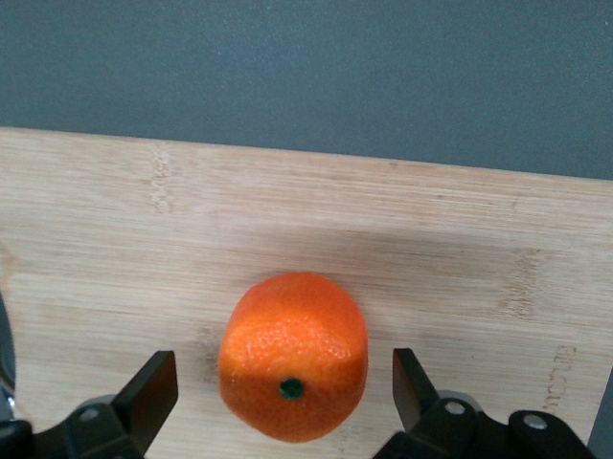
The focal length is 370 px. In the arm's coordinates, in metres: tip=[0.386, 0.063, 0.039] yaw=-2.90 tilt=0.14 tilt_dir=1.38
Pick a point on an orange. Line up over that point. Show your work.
Orange: at (294, 357)
Going straight down, the gripper lands at: (286, 373)
Gap right in the image: about 0.006 m
Gap up in the image: about 0.020 m
Image right, in the arm's axes = (cos(yaw), sin(yaw)) = (cos(-2.90), sin(-2.90)) = (-0.971, -0.239)
Image up, in the arm's axes = (-sin(yaw), cos(yaw)) = (0.239, -0.971)
Move = gap right * image right + gap up * image up = 0.006 * (-0.971, -0.239) + 0.020 * (0.239, -0.971) = (-0.001, -0.021) m
Goal = tip + move = (0.386, 0.063) + (-0.001, -0.021) = (0.385, 0.042) m
Length of the move = sqrt((-0.001)^2 + (-0.021)^2) = 0.021 m
Already lined up (within 0.02 m)? 0.021 >= 0.02, so no
